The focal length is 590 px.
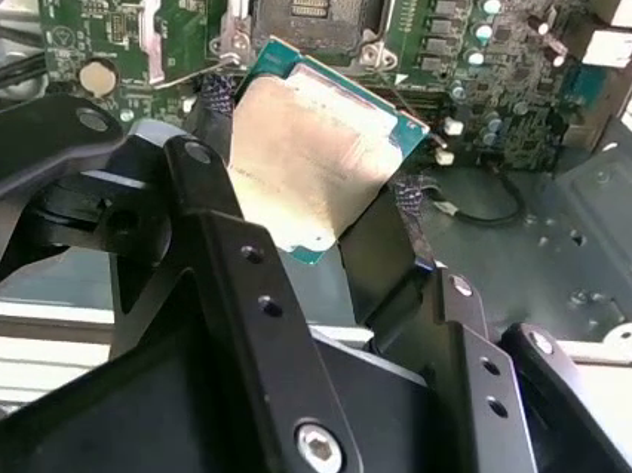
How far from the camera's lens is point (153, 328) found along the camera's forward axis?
9.3 centimetres

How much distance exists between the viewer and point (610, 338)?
252 millimetres

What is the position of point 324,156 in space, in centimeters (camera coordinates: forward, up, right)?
(14.4, 2.0, 0.2)

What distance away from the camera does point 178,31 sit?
0.305 meters

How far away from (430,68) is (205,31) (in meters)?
0.124

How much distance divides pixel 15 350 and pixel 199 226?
0.618ft

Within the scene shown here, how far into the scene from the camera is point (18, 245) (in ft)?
0.309

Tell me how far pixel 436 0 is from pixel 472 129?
84mm

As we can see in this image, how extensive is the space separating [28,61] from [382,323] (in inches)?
11.20

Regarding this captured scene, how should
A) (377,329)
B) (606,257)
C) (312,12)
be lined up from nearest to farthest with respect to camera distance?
(377,329) < (606,257) < (312,12)

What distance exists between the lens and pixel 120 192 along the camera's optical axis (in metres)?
0.098

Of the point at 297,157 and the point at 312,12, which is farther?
the point at 312,12

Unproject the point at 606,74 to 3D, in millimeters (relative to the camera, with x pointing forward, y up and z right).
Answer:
(324, 86, 154)

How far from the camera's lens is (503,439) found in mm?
83

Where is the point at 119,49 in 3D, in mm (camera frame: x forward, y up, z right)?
(308, 102, -108)

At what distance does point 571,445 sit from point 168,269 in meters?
0.071

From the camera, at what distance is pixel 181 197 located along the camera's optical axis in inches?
3.71

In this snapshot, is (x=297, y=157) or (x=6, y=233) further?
(x=297, y=157)

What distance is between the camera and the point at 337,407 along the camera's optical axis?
0.070 meters

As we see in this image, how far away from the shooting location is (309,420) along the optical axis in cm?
6.6

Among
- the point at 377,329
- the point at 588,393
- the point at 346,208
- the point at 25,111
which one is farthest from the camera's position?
the point at 346,208

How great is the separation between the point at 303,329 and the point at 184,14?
0.870 feet

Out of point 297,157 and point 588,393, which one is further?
point 297,157
